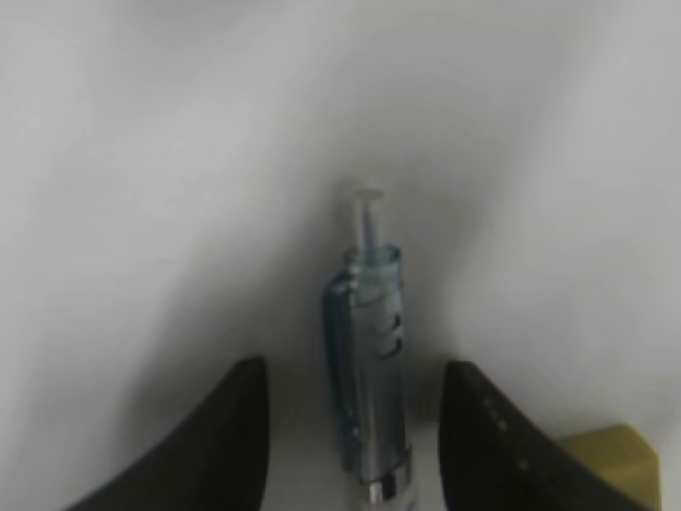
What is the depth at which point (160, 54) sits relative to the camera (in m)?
0.095

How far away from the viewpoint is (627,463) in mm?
120

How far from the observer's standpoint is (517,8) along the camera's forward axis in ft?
0.321

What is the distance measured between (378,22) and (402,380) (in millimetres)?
64

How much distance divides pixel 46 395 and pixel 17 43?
6.4 cm

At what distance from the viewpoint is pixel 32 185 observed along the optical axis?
101mm

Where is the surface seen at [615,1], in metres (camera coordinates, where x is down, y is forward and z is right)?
(-0.042, 0.099, 0.046)

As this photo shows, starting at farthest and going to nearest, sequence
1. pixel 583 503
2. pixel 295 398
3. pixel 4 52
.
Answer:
pixel 295 398, pixel 4 52, pixel 583 503

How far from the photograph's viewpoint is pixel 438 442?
124 mm

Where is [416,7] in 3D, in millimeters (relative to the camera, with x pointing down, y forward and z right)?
(-40, 96, 12)

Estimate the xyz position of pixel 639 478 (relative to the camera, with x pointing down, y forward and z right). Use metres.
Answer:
(0.045, 0.120, 0.060)

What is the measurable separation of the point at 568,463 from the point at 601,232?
0.048 meters

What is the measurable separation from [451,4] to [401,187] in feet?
0.102

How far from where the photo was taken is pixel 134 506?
0.071 meters

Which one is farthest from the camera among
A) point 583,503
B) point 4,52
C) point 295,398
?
point 295,398

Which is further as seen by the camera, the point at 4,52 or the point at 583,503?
the point at 4,52

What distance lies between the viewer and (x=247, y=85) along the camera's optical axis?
9.8 centimetres

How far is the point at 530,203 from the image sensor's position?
0.109m

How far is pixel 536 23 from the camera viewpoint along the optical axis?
9.9 cm

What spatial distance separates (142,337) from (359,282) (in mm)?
43

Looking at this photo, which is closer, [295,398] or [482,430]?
[482,430]

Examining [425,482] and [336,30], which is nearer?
[336,30]
